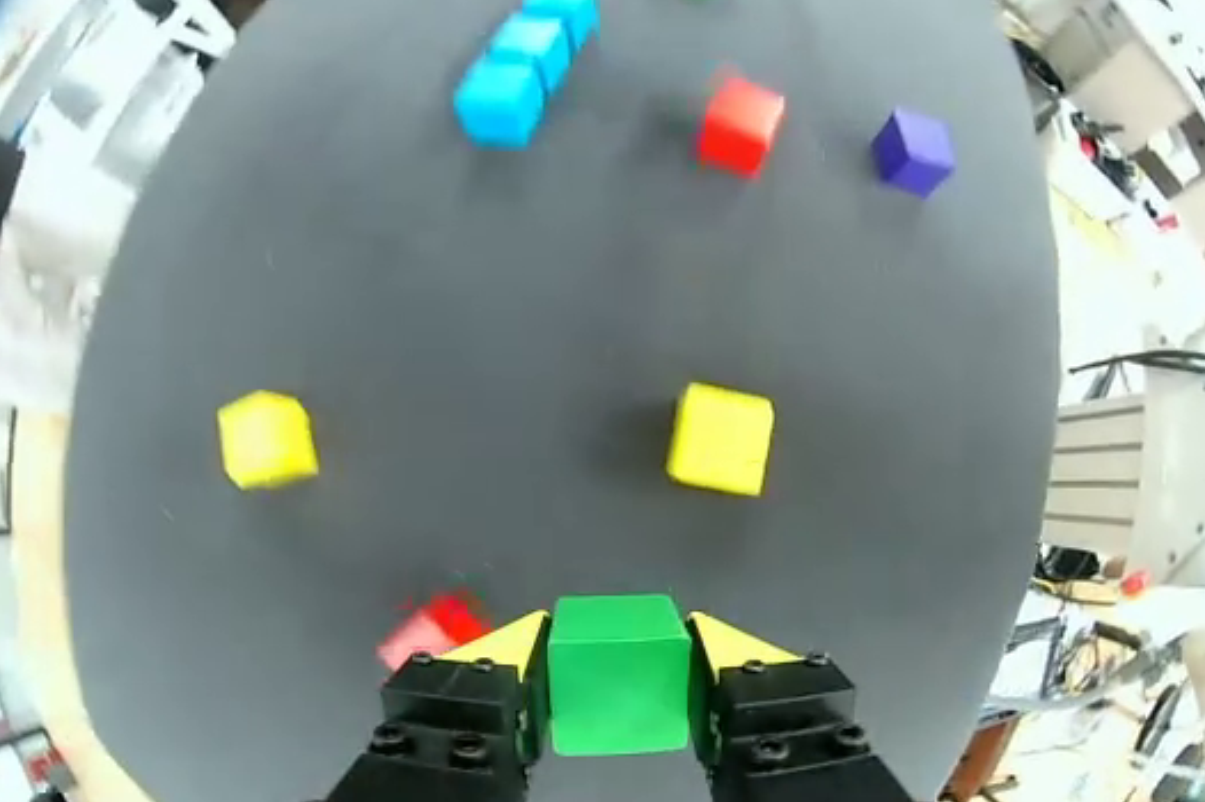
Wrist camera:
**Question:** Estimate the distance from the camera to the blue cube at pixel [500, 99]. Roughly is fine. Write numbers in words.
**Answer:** Seventeen centimetres

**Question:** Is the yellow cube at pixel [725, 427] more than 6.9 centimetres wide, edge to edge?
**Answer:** No

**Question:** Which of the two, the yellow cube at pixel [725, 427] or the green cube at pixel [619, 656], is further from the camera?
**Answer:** The yellow cube

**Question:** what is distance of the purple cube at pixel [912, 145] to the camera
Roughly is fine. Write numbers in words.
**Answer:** Sixteen centimetres

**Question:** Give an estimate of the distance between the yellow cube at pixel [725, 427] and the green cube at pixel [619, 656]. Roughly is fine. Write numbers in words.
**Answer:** Nine centimetres

